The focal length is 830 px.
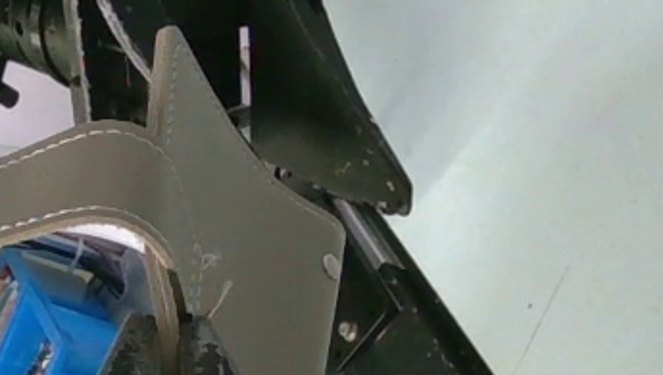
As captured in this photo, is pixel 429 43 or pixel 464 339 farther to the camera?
pixel 429 43

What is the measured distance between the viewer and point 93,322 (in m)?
0.84

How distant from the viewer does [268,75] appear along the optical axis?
0.30m

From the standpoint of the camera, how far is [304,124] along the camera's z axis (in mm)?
298

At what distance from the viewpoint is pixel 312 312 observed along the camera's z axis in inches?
7.14

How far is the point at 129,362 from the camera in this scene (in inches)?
4.27

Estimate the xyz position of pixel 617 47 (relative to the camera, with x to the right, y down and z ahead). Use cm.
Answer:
(16.1, -8.0, 52.0)

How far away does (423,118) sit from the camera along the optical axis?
62.9 centimetres

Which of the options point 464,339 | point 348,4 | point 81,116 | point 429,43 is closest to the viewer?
point 81,116

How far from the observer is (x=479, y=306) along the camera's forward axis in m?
0.53

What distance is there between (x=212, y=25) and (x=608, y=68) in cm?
30.1

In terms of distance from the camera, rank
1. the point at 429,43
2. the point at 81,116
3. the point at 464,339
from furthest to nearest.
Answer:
the point at 429,43
the point at 464,339
the point at 81,116

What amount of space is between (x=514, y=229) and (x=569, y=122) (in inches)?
2.80

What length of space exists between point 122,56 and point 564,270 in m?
0.31

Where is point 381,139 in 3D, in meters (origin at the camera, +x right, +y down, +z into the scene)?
(0.015, -0.016, 0.286)

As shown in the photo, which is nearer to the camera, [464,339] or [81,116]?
[81,116]

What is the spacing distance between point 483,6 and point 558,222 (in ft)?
0.62

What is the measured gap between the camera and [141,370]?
0.345 feet

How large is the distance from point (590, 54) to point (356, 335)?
0.23m

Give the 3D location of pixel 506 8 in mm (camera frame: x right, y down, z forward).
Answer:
(115, -122, 604)

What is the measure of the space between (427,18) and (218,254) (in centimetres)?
54.0

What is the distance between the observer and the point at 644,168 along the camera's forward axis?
1.561 ft
